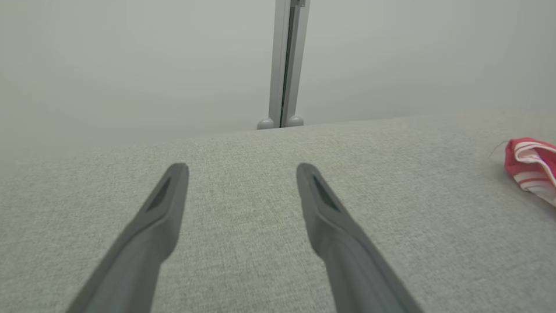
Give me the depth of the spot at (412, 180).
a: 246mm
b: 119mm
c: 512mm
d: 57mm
a
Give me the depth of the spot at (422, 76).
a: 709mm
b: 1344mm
a
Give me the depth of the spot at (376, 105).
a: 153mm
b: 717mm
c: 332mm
b
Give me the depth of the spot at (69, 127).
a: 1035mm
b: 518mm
b
